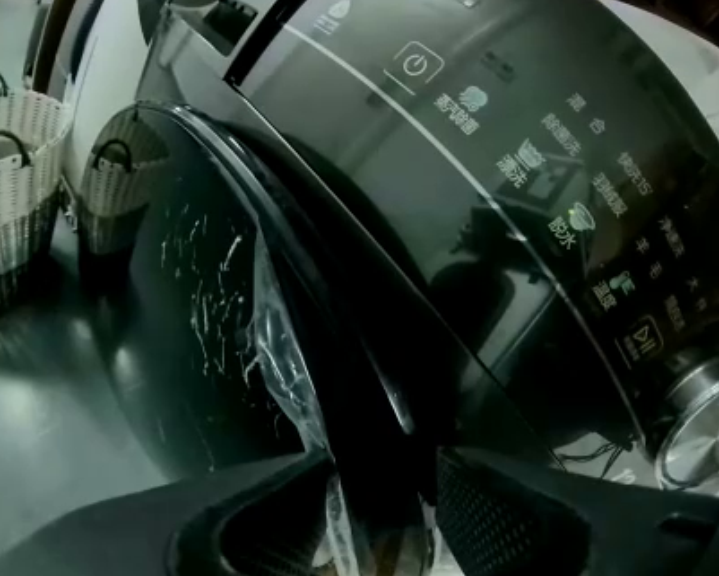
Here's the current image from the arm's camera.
Could you work out the distance between the spot at column 499, row 440 and the spot at column 452, row 72?
(a) 0.098m (b) 0.156m
(b) 0.156m
Is the spot at column 499, row 440 or the spot at column 452, row 72 the nearer one?
(a) the spot at column 499, row 440 (b) the spot at column 452, row 72
(b) the spot at column 452, row 72
How long would a straight line from the spot at column 544, row 191 to the spot at column 312, row 99 be?
(a) 0.049m (b) 0.024m (c) 0.101m (d) 0.208m
(c) 0.101m
